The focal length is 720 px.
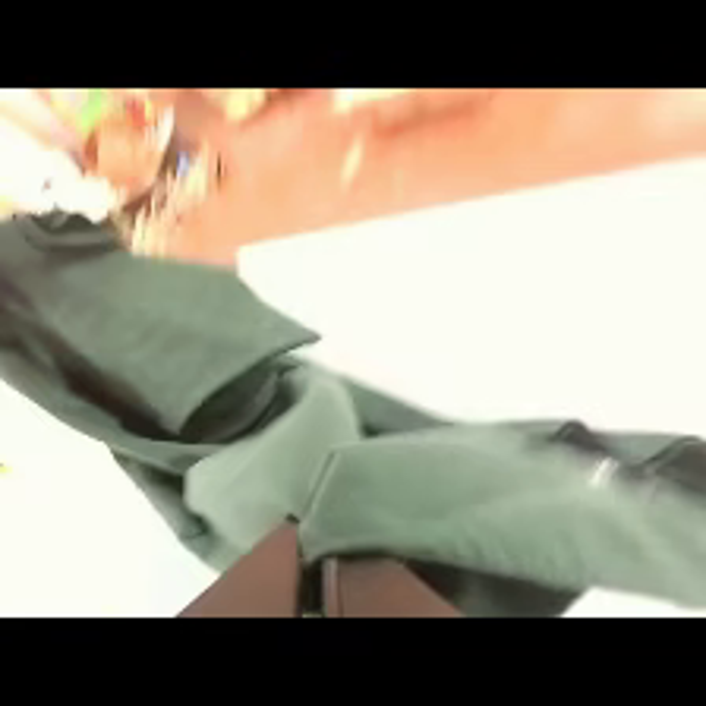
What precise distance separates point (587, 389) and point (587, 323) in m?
0.061

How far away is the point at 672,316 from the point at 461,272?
0.694 feet

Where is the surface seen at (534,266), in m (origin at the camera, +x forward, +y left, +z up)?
(0.664, -0.209, 0.116)

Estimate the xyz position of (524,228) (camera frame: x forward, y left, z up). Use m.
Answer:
(0.688, -0.208, 0.156)

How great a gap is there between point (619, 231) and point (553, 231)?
63 millimetres

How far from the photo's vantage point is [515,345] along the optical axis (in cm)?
64.1

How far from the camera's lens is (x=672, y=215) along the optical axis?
1.930 feet

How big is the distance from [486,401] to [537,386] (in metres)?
0.045

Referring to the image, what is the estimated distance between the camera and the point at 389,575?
0.149m

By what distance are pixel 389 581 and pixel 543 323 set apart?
1.742 feet

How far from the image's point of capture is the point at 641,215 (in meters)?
0.607

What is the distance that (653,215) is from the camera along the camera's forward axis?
0.599 m

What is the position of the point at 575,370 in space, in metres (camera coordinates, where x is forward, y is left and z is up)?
(0.594, -0.221, 0.018)

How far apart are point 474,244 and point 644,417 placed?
0.260 meters

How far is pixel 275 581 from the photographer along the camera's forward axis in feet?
0.481

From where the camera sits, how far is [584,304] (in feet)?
2.011

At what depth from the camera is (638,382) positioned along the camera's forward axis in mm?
554

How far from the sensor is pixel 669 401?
532 mm
